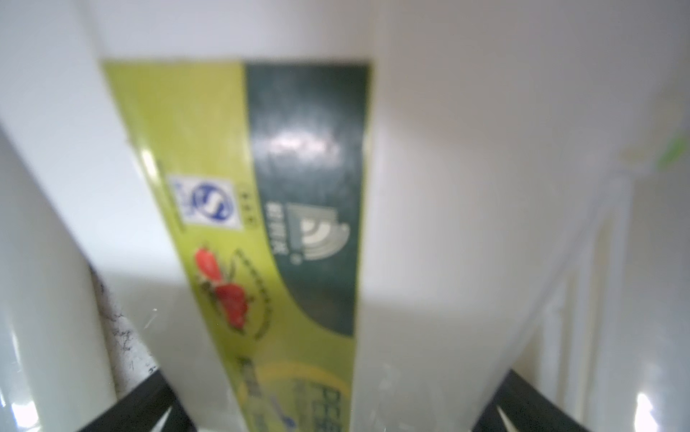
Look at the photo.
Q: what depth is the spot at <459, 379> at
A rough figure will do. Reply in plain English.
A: 7 cm or so.
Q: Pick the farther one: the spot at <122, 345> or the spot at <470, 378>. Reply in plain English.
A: I'd go with the spot at <122, 345>.
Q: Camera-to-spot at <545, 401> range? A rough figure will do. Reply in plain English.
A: It's 6 cm away.
